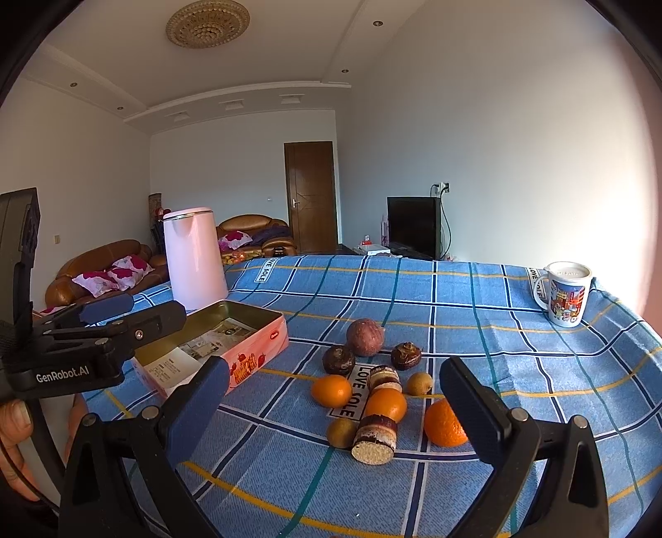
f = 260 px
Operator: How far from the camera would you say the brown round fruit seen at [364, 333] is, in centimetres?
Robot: 30.2 centimetres
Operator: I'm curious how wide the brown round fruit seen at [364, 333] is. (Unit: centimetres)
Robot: 4.6 centimetres
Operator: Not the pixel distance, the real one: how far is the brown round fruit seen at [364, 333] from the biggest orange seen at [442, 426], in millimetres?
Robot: 154 millimetres
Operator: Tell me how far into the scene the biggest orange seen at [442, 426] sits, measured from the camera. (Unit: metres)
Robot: 0.166 metres
